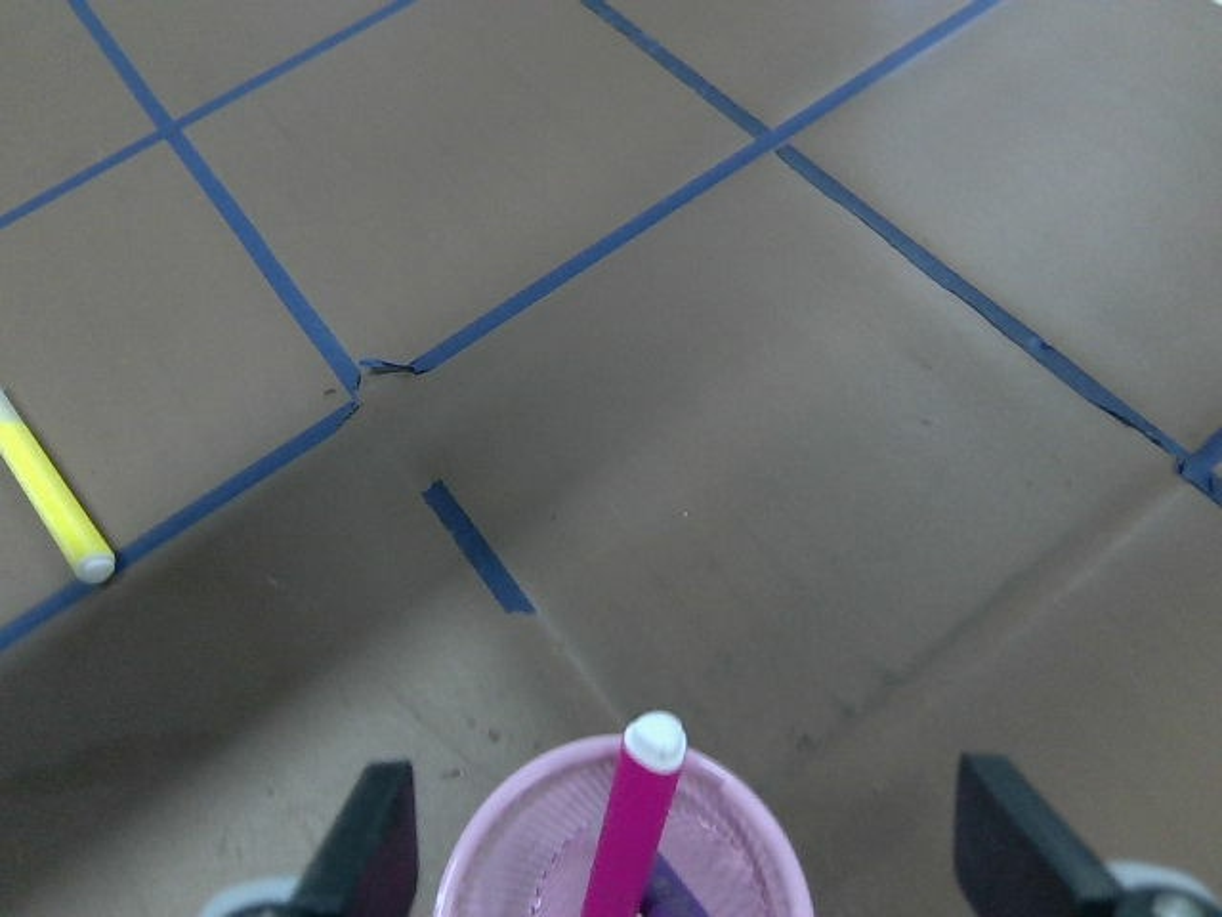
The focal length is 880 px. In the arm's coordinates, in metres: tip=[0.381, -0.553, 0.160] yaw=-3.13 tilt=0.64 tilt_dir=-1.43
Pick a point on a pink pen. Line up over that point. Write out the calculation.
Pink pen: at (640, 812)
Spot straight below the gripper: (697, 850)
Offset right in the image ≈ -0.013 m
Offset up in the image ≈ 0.004 m
Image right, in the arm's axes = (cos(yaw), sin(yaw)) = (cos(-3.13), sin(-3.13)) = (-1.000, -0.012)
Image up, in the arm's axes = (-sin(yaw), cos(yaw)) = (0.012, -1.000)
Move = offset right * image right + offset up * image up = -0.013 * (-1.000, -0.012) + 0.004 * (0.012, -1.000) = (0.013, -0.004) m
Goal = tip + move = (0.381, -0.553) + (0.013, -0.004) = (0.394, -0.557) m
Length of the move = sqrt(0.013^2 + (-0.004)^2) = 0.014 m
Lined up already (within 0.02 m)? 0.014 < 0.02, so yes
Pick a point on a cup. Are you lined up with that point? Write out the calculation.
Cup: at (516, 841)
Spot straight below the gripper: (697, 850)
Offset right in the image ≈ -0.047 m
Offset up in the image ≈ 0.003 m
Image right, in the arm's axes = (cos(yaw), sin(yaw)) = (cos(-3.13), sin(-3.13)) = (-1.000, -0.012)
Image up, in the arm's axes = (-sin(yaw), cos(yaw)) = (0.012, -1.000)
Move = offset right * image right + offset up * image up = -0.047 * (-1.000, -0.012) + 0.003 * (0.012, -1.000) = (0.047, -0.002) m
Goal = tip + move = (0.381, -0.553) + (0.047, -0.002) = (0.428, -0.555) m
Length of the move = sqrt(0.047^2 + (-0.002)^2) = 0.047 m
Lined up (within 0.02 m)? 0.047 >= 0.02, so no
